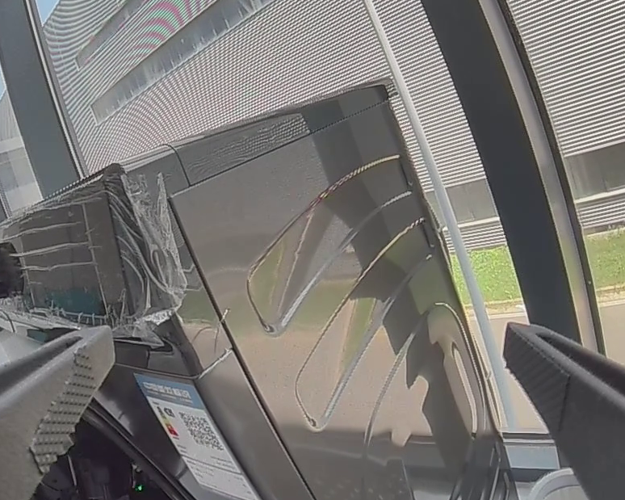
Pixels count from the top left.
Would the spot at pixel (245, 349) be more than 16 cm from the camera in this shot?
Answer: Yes.
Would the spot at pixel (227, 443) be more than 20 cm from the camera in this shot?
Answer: Yes.
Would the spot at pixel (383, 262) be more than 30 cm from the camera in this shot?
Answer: Yes.
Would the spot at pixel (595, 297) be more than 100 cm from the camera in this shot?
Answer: No.
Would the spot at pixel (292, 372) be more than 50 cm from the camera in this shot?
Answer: No.
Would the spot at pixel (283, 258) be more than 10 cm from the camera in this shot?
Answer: Yes.
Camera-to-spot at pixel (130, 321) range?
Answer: 22.6 cm.
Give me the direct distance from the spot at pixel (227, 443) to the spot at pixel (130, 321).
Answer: 9.4 cm.
